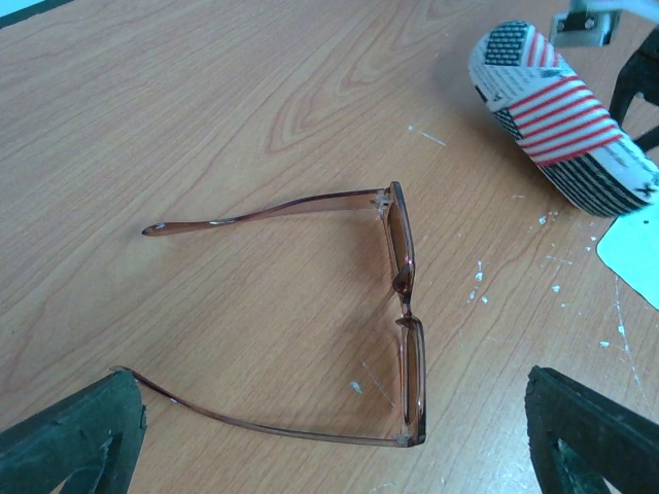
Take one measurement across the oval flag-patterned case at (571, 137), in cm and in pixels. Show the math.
Real span ≈ 16.0 cm
Opposite edges: (484, 36), (634, 210)
Span in pixels = √((634 - 484)² + (210 - 36)²) = 230 px
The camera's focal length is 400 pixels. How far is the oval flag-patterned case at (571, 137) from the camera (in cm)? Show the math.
Distance = focal length × real span / span in pixels = 400 × 16.0 / 230 = 27.8 cm
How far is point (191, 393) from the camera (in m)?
0.205
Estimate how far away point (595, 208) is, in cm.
28.8
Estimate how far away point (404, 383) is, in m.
0.219
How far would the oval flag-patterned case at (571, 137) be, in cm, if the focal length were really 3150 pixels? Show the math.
Distance = focal length × real span / span in pixels = 3150 × 16.0 / 230 = 219.1 cm
